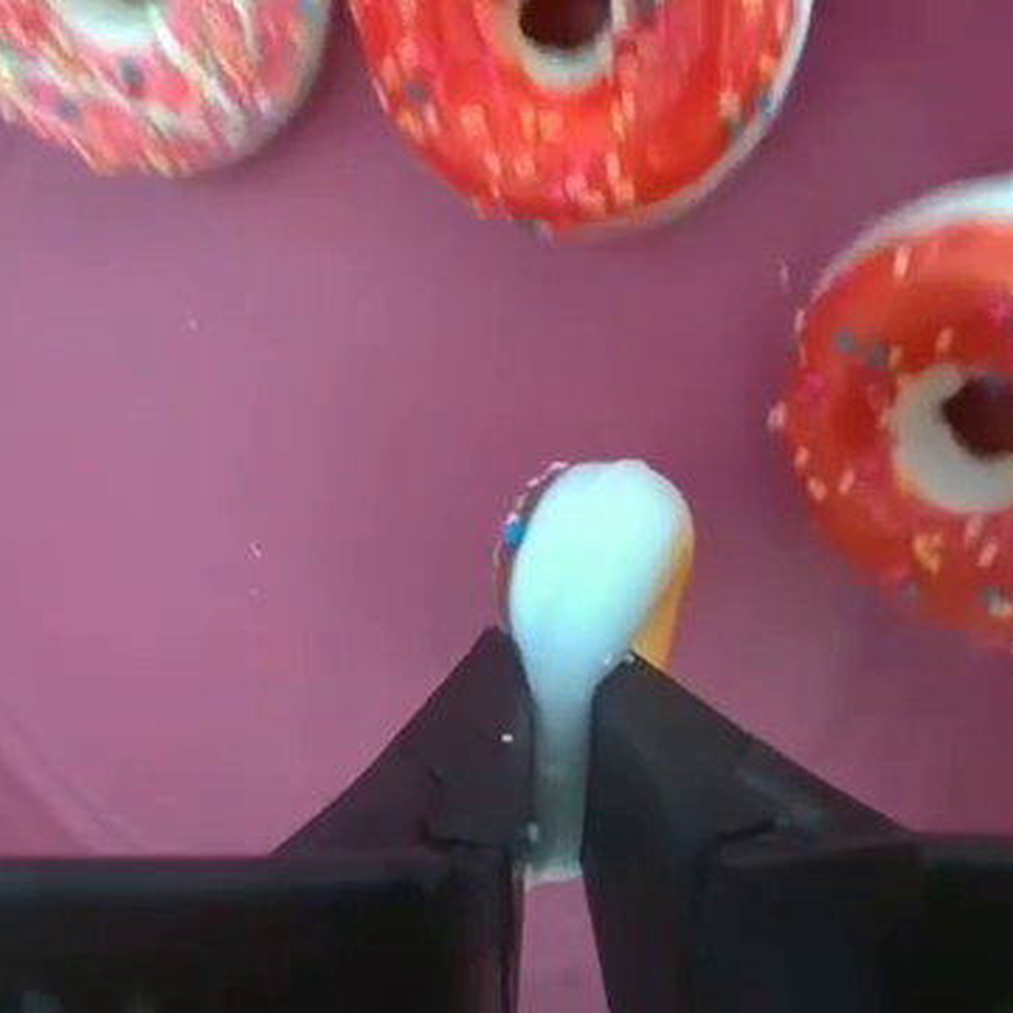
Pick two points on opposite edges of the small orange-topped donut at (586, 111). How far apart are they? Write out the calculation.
Real size ≈ 4.1 cm
Edge pixels: (392, 116), (772, 116)
Apparent size = 772 - 392 = 380 px
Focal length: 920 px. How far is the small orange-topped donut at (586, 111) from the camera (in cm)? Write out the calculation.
Distance = focal length * real size / apparent size = 920 * 4.1 / 380 = 9.9 cm
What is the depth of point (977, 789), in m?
0.115
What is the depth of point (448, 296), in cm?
12.5
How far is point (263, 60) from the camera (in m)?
0.107
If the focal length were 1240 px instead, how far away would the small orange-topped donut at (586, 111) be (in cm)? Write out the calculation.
Distance = focal length * real size / apparent size = 1240 * 4.1 / 380 = 13.4 cm
